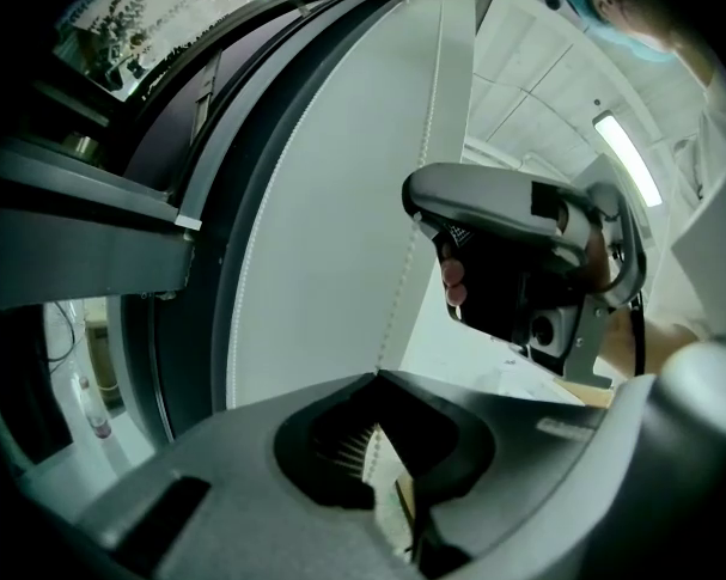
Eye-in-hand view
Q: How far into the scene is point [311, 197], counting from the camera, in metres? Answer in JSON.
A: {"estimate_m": 0.200}
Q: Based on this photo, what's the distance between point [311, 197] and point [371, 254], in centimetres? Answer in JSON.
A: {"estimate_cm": 10.1}
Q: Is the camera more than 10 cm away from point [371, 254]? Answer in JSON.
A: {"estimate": true}
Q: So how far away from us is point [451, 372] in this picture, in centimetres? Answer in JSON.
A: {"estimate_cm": 160.2}
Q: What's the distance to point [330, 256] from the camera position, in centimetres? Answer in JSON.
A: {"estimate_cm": 20.4}
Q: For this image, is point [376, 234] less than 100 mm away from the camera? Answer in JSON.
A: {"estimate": false}
